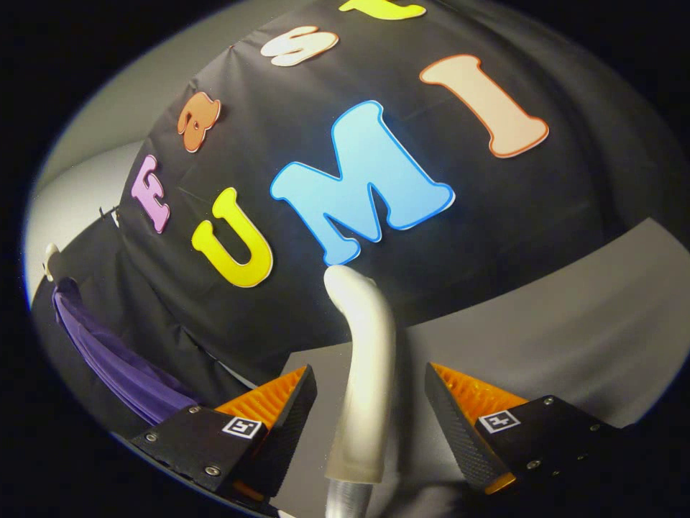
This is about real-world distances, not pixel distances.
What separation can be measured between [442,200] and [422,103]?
0.226 m

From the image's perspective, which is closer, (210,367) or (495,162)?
(495,162)

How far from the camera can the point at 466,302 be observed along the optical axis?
1.654ft

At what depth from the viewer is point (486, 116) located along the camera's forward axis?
0.949 feet

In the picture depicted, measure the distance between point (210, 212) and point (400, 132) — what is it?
0.588 metres

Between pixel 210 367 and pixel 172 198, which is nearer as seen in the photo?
pixel 172 198

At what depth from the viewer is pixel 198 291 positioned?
0.813 meters

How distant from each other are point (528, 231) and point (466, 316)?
0.328 m

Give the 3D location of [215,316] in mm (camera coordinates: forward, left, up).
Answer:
(847, 541, -265)

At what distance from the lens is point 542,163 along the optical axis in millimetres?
288

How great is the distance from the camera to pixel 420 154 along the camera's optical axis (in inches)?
15.22

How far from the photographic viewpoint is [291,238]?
1.937 ft

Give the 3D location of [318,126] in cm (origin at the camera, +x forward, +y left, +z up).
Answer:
(42.6, 6.3, 32.4)

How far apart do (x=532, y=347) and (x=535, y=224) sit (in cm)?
36.7

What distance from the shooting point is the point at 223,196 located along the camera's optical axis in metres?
0.597

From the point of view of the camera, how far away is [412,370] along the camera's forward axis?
0.196 metres

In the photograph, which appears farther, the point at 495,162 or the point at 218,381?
the point at 218,381
